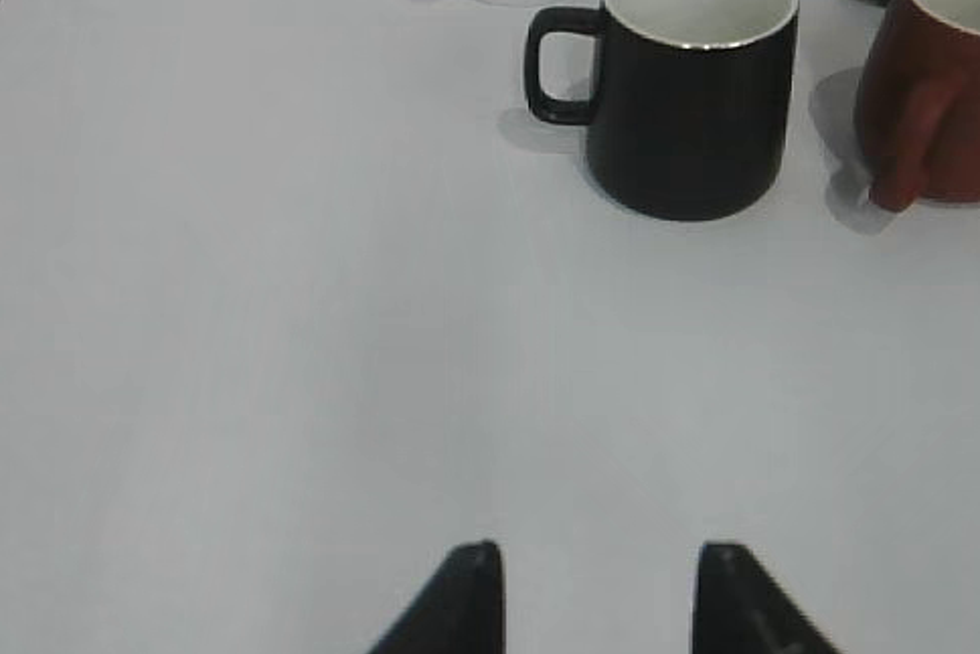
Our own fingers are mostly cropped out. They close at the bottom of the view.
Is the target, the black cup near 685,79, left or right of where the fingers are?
Right.
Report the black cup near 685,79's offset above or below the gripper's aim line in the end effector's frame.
You'd move 3.4 centimeters up.
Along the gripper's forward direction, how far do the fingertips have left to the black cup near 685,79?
The black cup near 685,79 is 29.9 centimeters ahead.
